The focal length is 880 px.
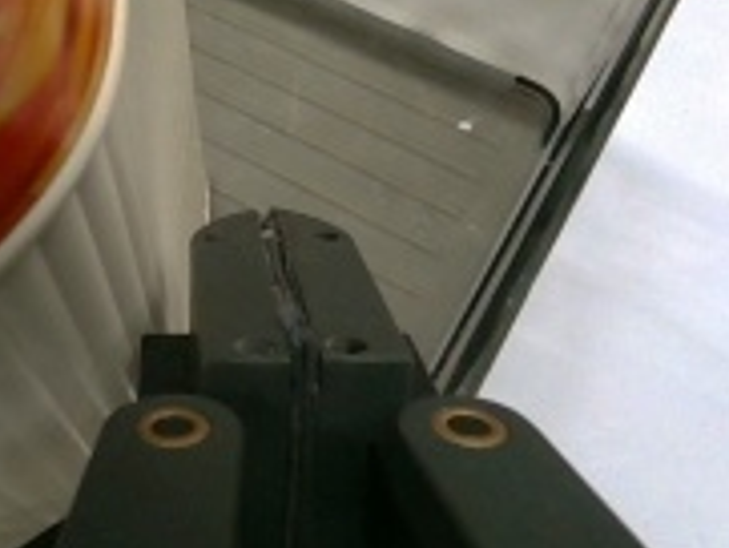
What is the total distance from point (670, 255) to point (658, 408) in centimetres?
3.3

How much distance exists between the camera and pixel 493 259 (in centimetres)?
18.6

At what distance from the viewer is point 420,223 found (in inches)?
7.41

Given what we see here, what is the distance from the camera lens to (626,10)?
0.580 ft

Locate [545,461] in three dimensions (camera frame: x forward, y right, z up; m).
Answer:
(0.071, 0.013, -0.014)

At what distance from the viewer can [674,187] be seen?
19.9 cm

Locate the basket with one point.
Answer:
(626, 10)

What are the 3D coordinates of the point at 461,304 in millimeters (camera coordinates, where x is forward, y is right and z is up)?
(182, 18, -6)

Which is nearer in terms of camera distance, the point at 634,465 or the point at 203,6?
the point at 634,465

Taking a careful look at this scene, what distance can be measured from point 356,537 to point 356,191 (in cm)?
11.7

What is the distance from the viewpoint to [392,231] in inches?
7.36

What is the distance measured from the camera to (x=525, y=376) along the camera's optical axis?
0.18m

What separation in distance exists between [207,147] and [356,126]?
3.3cm

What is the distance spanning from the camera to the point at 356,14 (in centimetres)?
20.9

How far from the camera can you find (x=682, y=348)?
184mm

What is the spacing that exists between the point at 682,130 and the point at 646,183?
1.7 cm
